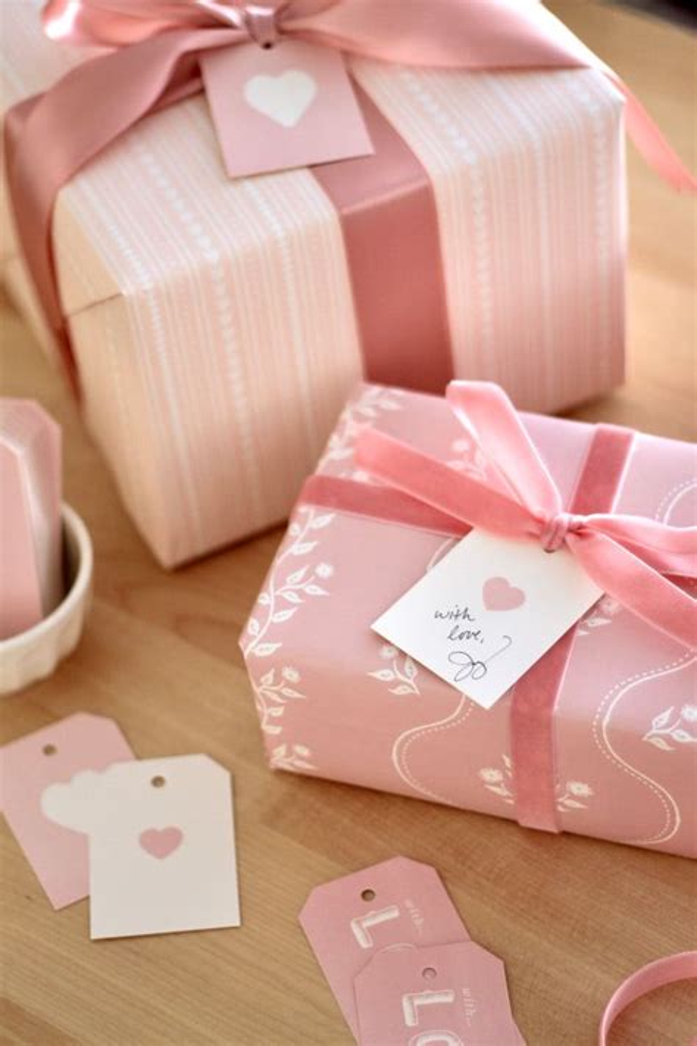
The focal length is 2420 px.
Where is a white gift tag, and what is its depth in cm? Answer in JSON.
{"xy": [490, 611], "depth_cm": 72.3}
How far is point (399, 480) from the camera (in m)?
0.752
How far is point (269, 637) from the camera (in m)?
0.724
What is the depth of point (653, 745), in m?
0.691
